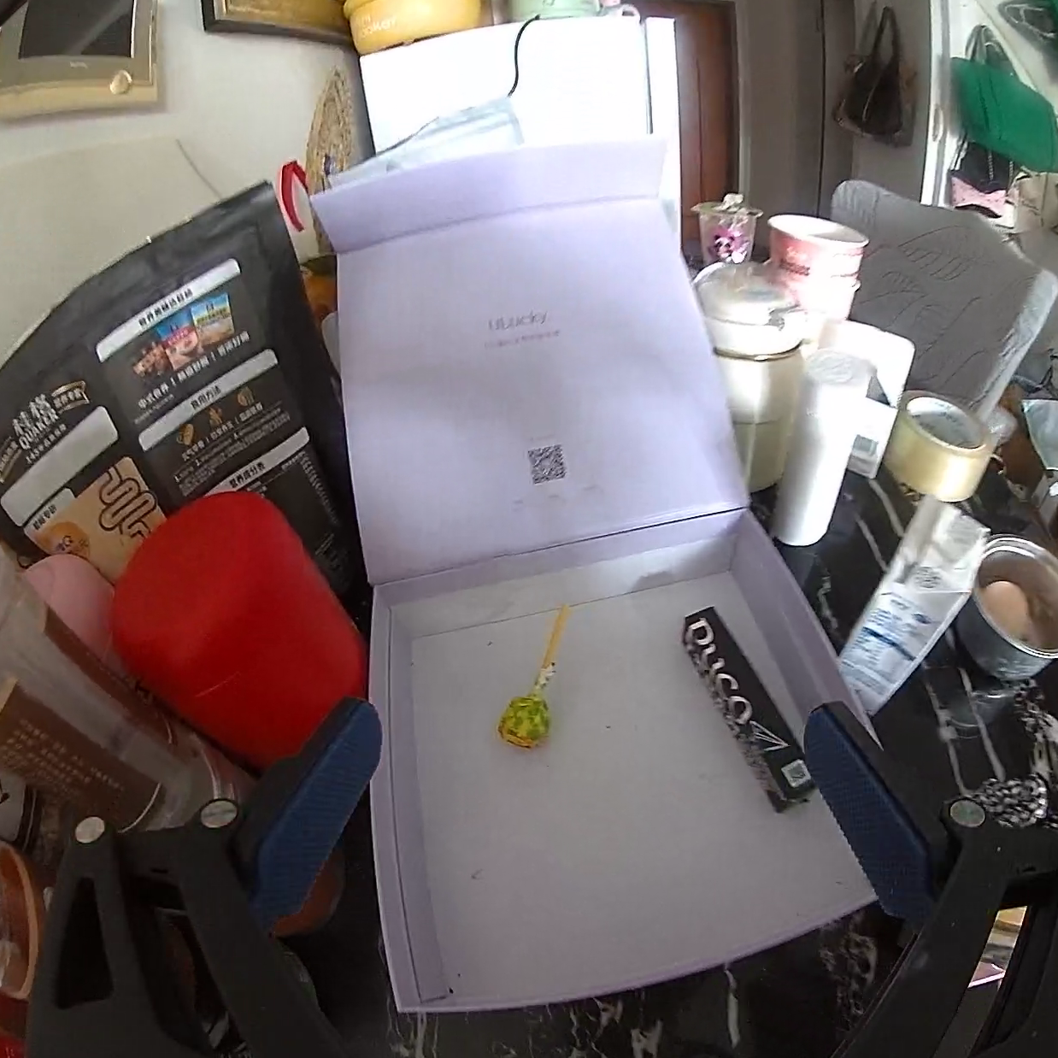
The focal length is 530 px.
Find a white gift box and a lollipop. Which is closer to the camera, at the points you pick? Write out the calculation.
White gift box: at (539, 429), depth ≈ 28.7 cm
Lollipop: at (526, 719), depth ≈ 25.4 cm
Comparison: 25.4 < 28.7
Closer to the camera: lollipop
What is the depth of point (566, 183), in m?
0.277
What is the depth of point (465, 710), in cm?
28.3
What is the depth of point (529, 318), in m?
0.289
